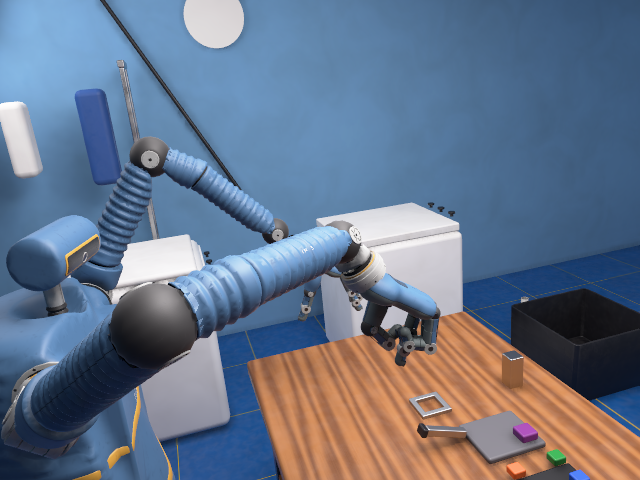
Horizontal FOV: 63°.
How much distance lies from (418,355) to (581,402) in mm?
559

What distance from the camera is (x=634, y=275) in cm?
428.8

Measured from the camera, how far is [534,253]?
459.1 centimetres

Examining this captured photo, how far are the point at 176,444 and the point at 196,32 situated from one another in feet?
8.12

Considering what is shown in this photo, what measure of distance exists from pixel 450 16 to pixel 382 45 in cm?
56.8

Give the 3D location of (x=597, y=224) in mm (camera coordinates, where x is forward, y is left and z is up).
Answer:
(4709, -2502, 140)

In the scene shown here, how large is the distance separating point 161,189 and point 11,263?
255.9 centimetres

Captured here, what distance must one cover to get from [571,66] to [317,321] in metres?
2.88

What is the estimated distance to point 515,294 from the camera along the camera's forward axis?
415.7cm

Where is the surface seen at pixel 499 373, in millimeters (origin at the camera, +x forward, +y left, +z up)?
(1784, -613, -456)

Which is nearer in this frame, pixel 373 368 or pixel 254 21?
pixel 373 368

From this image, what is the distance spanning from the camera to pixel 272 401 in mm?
1752

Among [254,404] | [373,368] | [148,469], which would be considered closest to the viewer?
[148,469]

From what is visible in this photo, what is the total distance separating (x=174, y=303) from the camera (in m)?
0.65

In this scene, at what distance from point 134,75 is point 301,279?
2.94 metres

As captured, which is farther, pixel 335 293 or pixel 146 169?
pixel 335 293

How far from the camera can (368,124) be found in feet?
12.59

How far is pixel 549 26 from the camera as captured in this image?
4.05m

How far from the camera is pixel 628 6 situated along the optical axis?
420.5 cm

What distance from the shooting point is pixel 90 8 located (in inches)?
123.70

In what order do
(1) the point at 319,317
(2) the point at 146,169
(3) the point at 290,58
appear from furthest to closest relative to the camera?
(1) the point at 319,317
(3) the point at 290,58
(2) the point at 146,169

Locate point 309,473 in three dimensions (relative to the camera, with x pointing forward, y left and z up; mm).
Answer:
(1419, 29, -635)

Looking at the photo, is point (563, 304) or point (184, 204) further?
point (184, 204)
